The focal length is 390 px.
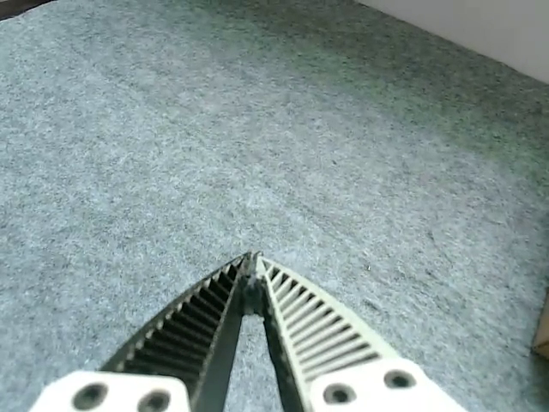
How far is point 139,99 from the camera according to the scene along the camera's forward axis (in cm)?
31.6

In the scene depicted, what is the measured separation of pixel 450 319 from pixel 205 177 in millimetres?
179

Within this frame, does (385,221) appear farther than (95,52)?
No

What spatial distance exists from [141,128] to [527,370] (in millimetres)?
293

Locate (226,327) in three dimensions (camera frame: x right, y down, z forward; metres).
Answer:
(-0.013, 0.032, 0.101)

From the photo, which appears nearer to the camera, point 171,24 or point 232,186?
point 232,186

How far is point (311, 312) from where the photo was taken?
10.3cm

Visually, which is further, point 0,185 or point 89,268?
point 0,185

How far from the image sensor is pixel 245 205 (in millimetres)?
259

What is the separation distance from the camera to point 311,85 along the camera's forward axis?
1.148 ft

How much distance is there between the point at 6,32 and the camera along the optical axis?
359 millimetres

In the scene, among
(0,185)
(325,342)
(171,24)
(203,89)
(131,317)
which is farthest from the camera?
(171,24)

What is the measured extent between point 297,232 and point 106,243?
11.6cm

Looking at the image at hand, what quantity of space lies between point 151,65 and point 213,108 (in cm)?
8.0

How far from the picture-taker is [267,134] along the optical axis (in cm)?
30.5

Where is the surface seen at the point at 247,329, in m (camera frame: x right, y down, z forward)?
(-0.014, 0.066, 0.207)

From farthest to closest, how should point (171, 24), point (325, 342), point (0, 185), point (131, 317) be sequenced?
point (171, 24) → point (0, 185) → point (131, 317) → point (325, 342)

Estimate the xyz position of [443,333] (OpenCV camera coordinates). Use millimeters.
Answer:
(94, 71, 216)

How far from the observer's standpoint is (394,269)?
0.238 m

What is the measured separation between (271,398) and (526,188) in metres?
0.243

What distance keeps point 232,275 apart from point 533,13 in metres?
0.407

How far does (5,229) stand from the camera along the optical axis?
0.231 metres

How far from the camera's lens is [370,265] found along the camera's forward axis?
0.783 feet
